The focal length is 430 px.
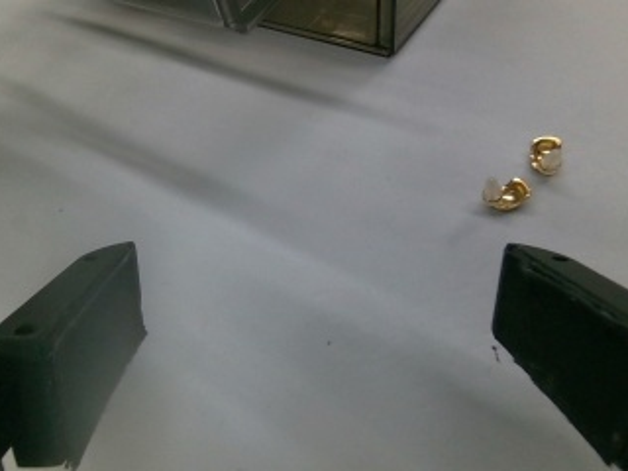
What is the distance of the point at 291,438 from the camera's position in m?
0.119

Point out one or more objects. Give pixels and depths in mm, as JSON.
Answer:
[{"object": "earrings", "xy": [509, 193], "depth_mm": 150}]

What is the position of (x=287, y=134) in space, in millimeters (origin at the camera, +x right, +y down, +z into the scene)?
(-12, -44, 185)

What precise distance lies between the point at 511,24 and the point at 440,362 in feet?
0.542

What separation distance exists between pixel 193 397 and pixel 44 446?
0.237 feet

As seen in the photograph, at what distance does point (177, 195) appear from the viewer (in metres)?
0.174

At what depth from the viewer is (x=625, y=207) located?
0.484ft

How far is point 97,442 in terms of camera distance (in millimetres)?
124

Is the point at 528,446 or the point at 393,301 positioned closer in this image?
the point at 528,446

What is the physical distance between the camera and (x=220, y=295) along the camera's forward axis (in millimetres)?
146

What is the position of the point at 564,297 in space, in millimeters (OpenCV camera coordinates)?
(43, 11, 78)

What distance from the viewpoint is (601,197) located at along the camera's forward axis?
150 mm

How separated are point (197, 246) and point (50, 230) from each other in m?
0.069

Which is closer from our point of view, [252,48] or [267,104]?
[267,104]

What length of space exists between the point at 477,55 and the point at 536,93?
0.107 ft

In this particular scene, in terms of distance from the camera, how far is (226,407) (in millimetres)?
126

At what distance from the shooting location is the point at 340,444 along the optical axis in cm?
11.7

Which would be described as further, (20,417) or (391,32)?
(391,32)
